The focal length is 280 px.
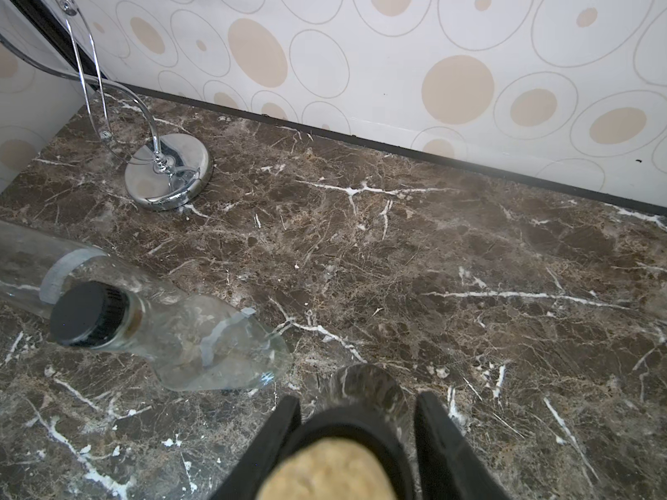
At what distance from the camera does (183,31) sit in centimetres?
50.4

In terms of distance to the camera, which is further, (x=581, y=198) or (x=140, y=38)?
(x=140, y=38)

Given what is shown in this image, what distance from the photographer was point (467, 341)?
35.9 centimetres

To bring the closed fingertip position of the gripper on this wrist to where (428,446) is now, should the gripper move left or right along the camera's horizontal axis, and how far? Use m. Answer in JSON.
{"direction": "right", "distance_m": 0.017}

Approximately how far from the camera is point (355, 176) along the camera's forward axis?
483 mm

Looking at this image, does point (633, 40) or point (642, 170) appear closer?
point (633, 40)

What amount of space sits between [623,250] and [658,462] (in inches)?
9.86

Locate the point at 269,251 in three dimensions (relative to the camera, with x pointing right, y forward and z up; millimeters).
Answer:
(-97, 445, -2)

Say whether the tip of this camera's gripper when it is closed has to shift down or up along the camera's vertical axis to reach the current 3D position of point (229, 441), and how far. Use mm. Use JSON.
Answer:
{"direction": "down", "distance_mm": 165}

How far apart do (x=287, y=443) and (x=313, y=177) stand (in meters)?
0.45

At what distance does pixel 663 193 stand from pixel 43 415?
933 millimetres

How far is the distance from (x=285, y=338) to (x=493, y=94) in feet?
1.45

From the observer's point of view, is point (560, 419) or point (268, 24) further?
point (268, 24)

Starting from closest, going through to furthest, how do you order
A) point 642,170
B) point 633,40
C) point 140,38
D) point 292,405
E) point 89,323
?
point 292,405 < point 89,323 < point 633,40 < point 642,170 < point 140,38

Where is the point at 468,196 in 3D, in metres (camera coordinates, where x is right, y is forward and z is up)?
(0.224, 0.444, 0.083)

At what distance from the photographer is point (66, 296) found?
14.1 cm

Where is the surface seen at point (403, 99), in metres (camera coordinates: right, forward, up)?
(0.117, 0.451, 0.231)

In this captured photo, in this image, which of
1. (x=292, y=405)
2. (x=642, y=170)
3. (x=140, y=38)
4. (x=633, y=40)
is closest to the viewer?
(x=292, y=405)

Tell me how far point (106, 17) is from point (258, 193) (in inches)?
16.43

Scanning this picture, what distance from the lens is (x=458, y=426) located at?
1.061 ft

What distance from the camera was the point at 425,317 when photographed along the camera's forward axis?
14.86 inches

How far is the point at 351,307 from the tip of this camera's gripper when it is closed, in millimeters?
302

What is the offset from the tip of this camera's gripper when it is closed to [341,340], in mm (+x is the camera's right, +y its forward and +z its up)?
(3, 285, -63)

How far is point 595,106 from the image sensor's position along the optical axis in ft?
1.13

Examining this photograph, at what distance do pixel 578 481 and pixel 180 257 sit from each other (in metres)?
0.58

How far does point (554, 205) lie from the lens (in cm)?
41.9

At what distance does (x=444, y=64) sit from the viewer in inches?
15.02
